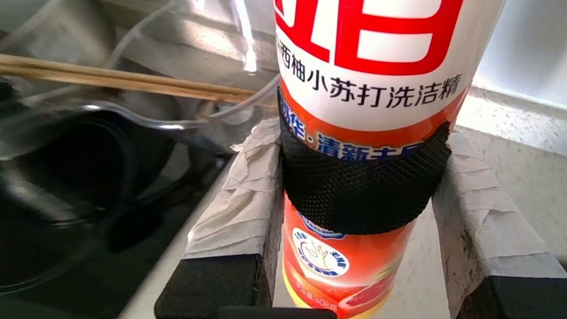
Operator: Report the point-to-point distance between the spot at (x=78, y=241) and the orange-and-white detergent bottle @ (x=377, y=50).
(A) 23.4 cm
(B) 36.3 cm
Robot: B
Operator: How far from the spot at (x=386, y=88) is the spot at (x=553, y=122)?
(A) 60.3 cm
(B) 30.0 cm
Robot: B
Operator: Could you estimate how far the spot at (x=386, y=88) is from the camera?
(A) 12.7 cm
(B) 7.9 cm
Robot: B
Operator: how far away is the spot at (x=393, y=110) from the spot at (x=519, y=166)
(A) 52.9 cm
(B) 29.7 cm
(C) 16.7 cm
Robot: B
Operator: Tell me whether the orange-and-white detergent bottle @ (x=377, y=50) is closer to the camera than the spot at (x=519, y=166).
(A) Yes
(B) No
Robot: A
